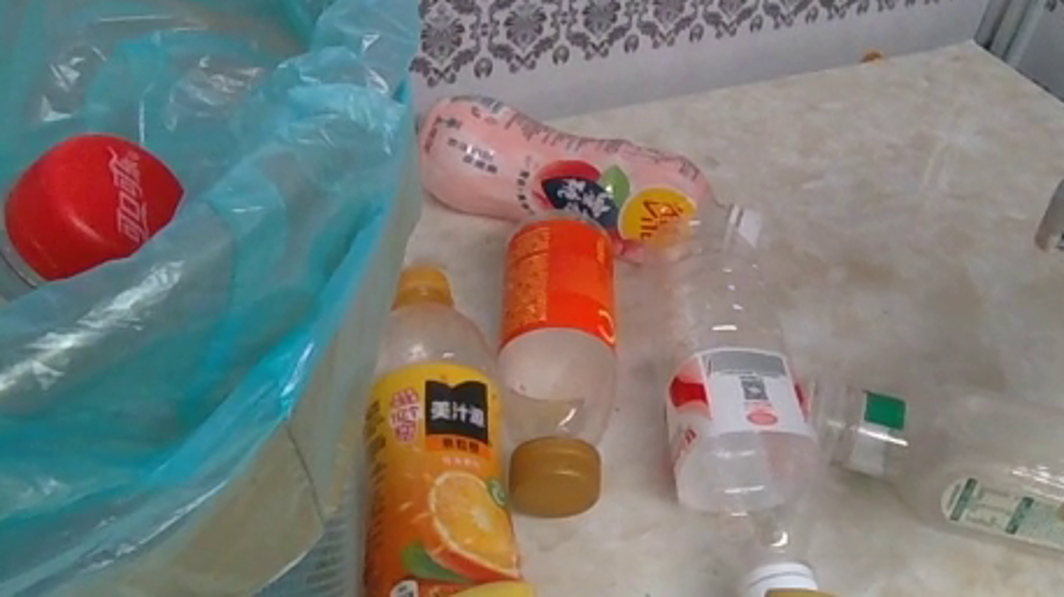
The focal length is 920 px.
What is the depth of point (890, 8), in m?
0.81
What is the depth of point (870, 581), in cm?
42.0
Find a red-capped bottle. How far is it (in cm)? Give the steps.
Pixel: (87, 205)
Edge pixels: (15, 267), (148, 151)
Apparent span = sqrt((148 - 15)^2 + (267 - 151)^2) = 176 px
True span: about 3.3 cm
Depth = focal length * true span / apparent span = 920 * 3.3 / 176 = 17.2 cm
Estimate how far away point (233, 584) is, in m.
0.13
